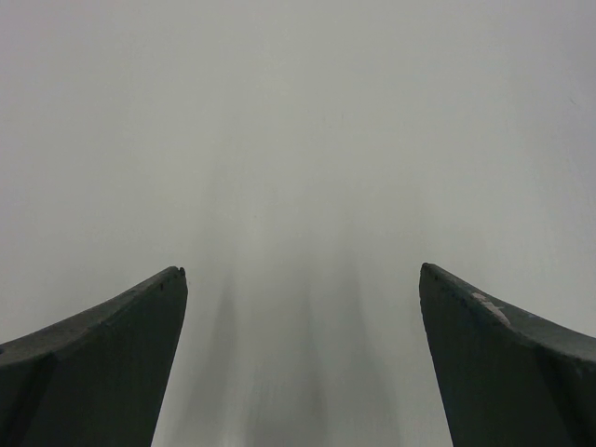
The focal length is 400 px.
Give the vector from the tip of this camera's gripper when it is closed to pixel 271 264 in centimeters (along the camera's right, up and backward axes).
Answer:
(-1.5, -0.2, -5.7)

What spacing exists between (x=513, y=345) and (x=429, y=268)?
0.188 feet

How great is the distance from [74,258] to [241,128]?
117 millimetres

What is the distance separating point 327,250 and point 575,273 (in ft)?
0.421

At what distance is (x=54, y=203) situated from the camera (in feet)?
0.730

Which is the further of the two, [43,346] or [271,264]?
[271,264]

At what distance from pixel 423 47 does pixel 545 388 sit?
0.262m

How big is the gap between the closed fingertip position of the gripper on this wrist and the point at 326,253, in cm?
6.0

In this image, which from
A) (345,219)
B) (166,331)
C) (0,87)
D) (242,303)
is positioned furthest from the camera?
(0,87)

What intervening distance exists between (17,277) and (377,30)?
0.891 feet

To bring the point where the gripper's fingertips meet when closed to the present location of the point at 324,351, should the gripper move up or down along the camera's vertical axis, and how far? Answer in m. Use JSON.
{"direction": "down", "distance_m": 0.040}

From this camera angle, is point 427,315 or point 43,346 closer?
point 43,346

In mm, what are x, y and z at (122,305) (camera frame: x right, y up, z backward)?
(-45, -21, -103)

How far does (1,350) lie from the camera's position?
0.077 metres

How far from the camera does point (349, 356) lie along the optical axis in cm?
18.5

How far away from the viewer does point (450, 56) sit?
0.902ft

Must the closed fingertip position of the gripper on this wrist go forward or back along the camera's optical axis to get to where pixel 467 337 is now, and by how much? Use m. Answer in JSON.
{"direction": "back", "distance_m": 0.045}

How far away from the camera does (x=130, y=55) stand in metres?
0.276

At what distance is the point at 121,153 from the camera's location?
0.780 feet

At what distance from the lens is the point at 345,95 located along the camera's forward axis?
0.258 metres

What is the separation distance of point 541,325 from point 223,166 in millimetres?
183

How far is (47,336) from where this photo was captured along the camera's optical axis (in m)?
0.085

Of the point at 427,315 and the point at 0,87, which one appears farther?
the point at 0,87

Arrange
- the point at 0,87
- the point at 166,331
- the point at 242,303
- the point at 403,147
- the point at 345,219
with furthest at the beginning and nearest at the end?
1. the point at 0,87
2. the point at 403,147
3. the point at 345,219
4. the point at 242,303
5. the point at 166,331

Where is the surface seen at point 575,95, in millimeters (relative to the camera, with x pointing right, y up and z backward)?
(183, 84, -259)

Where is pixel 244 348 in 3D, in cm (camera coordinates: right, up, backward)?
(-2.5, -5.8, -18.7)

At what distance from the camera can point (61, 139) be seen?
0.797ft
